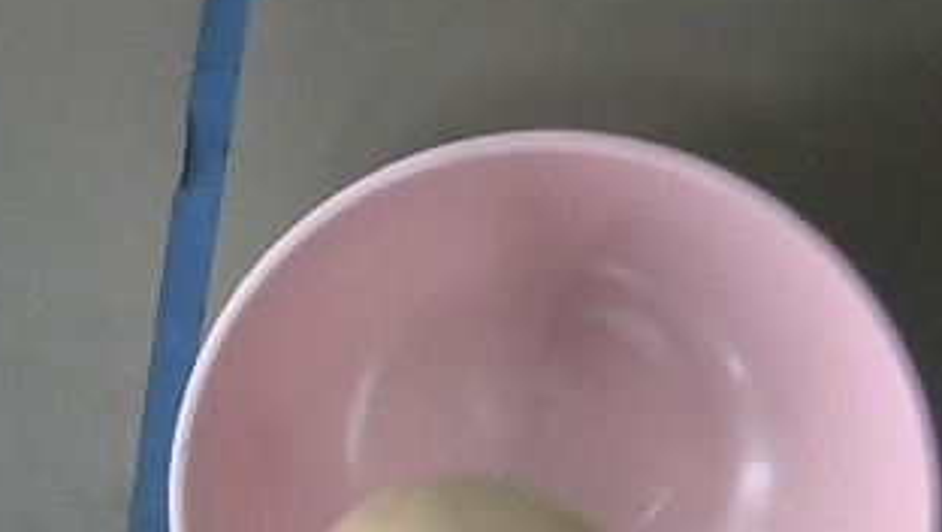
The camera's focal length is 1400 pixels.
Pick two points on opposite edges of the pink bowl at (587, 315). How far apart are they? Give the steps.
True size ≈ 13.0 cm
Edges: (187, 389), (934, 469)
Size in pixels = √((934 − 187)² + (469 − 389)²) = 751 px
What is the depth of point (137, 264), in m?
0.302
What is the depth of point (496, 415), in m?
0.291
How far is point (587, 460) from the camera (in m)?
0.291
